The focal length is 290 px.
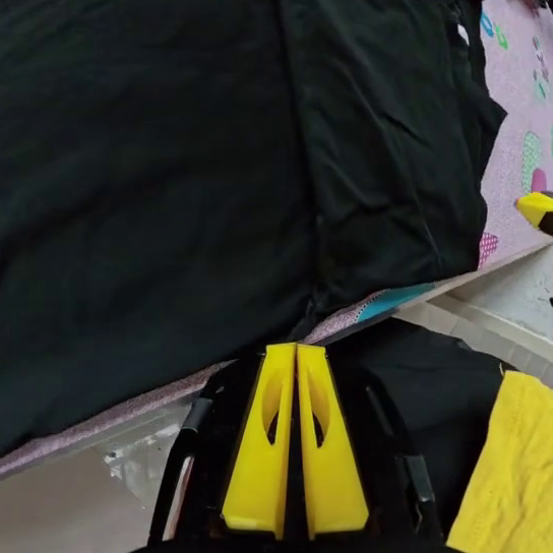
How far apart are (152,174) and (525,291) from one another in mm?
1024

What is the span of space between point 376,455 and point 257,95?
0.180 meters

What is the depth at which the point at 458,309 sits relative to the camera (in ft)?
3.176

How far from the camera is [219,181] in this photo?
0.512 feet

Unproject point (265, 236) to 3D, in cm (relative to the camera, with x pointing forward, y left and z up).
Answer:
(17.6, 0.7, 2.4)

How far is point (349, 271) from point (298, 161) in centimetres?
8.6

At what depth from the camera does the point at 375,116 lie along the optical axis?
7.39 inches

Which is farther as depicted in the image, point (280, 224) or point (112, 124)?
point (280, 224)

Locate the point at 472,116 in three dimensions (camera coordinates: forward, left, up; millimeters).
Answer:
(233, -187, 177)

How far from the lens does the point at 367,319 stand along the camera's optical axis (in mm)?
239

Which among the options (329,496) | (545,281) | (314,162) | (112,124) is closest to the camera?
(329,496)

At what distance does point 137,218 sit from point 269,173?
77 millimetres

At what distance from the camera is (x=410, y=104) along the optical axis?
0.200 metres

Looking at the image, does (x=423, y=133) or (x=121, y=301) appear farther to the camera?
(x=423, y=133)

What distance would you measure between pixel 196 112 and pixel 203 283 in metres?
0.093

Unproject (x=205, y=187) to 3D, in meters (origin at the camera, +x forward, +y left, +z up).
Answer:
(0.153, 0.038, 0.049)

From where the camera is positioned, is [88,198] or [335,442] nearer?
[335,442]

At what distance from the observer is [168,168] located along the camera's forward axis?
5.60 inches

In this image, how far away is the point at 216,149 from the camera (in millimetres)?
151

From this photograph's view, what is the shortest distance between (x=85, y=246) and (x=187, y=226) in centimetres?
5.4

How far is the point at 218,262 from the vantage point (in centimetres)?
16.5

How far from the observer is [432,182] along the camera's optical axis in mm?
222

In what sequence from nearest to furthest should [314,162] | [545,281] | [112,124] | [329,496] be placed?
[329,496], [112,124], [314,162], [545,281]
